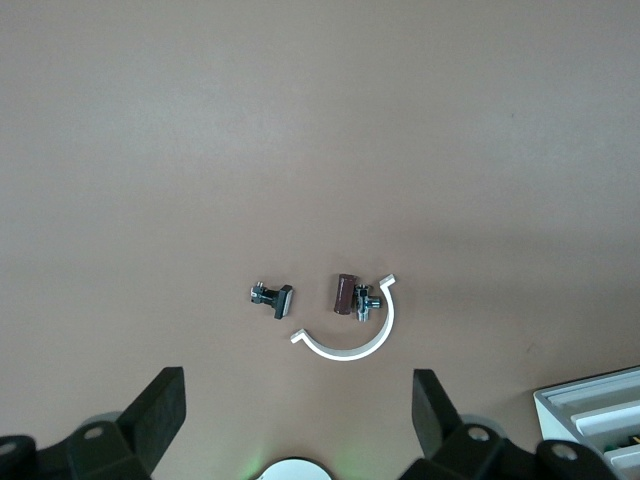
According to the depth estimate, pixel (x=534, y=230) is 61.6cm from the camera.
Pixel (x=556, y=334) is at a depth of 64.8cm.
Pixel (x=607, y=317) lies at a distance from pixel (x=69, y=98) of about 93.7cm.
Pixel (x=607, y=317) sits 64.1cm from the camera.
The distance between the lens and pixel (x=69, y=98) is 59.7cm.
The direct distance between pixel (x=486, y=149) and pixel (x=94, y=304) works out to 69.4cm.
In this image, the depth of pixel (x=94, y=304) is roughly 66.0cm.
